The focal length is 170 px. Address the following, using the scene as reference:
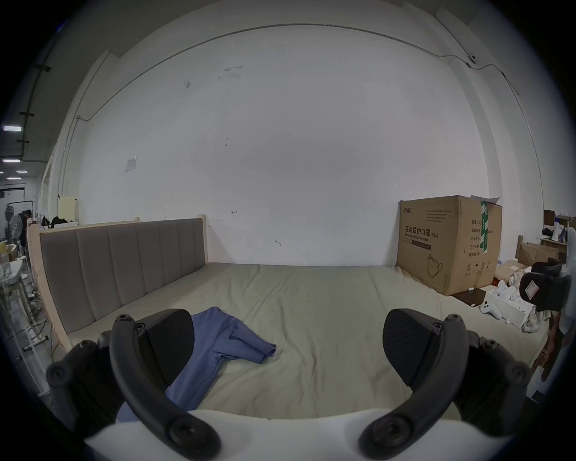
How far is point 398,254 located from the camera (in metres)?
1.13

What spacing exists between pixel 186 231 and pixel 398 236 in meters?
1.52

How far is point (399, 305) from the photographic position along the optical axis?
573 mm

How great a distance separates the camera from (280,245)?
1226 mm

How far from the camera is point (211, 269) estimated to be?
108.5 centimetres

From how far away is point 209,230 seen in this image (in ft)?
4.14

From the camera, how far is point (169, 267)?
811mm

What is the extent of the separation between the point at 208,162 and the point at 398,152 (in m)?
1.52

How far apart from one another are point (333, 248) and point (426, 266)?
646mm

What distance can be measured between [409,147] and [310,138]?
828 mm

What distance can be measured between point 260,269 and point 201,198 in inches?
28.99

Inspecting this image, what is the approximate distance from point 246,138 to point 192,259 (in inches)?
38.46

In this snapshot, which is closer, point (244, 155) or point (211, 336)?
point (211, 336)

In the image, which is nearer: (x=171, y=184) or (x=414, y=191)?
(x=414, y=191)

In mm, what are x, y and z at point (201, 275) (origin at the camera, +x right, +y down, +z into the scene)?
(-539, 278, 952)

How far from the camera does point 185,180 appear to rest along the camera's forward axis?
1237 mm

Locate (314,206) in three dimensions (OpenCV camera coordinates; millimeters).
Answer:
(184, -177, 1180)

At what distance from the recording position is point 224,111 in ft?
3.82

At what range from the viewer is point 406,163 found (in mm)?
1075

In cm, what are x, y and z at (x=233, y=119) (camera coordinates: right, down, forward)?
(-45.0, -92.4, 116.6)

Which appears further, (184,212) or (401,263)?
(184,212)
